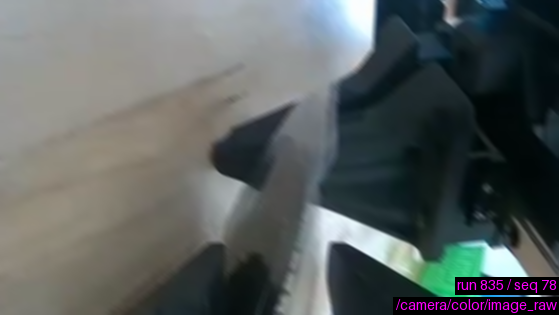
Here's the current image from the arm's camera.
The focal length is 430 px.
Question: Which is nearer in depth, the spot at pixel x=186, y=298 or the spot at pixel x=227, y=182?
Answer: The spot at pixel x=186, y=298.

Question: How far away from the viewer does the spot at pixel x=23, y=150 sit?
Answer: Roughly 9.0cm.

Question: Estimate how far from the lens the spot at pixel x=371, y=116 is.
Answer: Roughly 14.0cm.

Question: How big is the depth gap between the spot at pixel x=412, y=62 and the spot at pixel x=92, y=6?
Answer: Roughly 4.9cm.

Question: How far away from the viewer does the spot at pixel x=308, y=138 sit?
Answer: Roughly 13.3cm.

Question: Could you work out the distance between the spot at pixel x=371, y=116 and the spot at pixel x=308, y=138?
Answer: Roughly 2.2cm.

